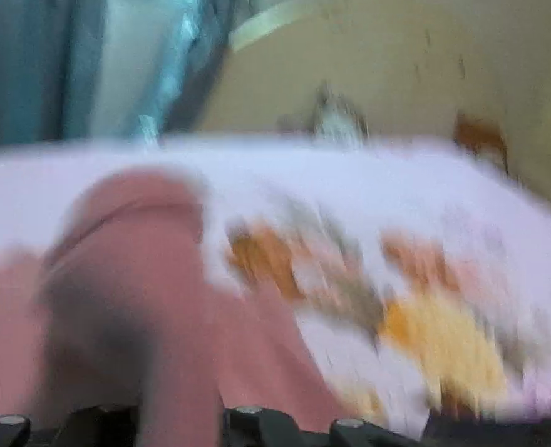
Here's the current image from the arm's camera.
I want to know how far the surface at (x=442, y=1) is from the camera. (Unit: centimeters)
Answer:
174.2 cm
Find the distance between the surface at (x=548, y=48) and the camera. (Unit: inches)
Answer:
88.4 in
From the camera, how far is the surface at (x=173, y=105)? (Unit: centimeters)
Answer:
125.5 cm
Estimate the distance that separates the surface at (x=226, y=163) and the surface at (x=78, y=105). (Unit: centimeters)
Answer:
76.9 cm
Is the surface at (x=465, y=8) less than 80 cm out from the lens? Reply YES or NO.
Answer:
NO
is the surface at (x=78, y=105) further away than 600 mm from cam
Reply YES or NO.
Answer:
YES
